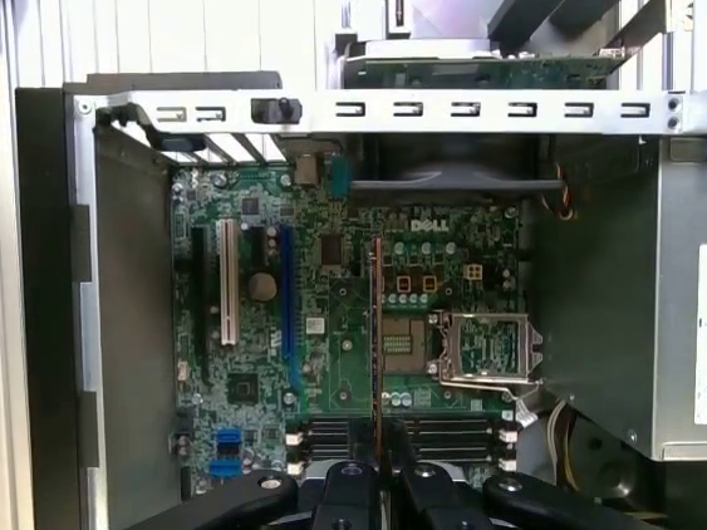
Which has the larger distance to the camera, pixel (74,107) or the CPU socket at (482,351)?
=> the CPU socket at (482,351)
Which has the larger distance to the camera, pixel (387,67) or pixel (182,356)?
=> pixel (182,356)
please estimate depth for pixel (357,364)
Use cm.
=> 35.3 cm
camera to pixel (698,50) distance pls
Use cm.
=> 36.8 cm
Distance between the CPU socket at (482,351) and pixel (74,107) please
Use cm.
=> 28.7 cm
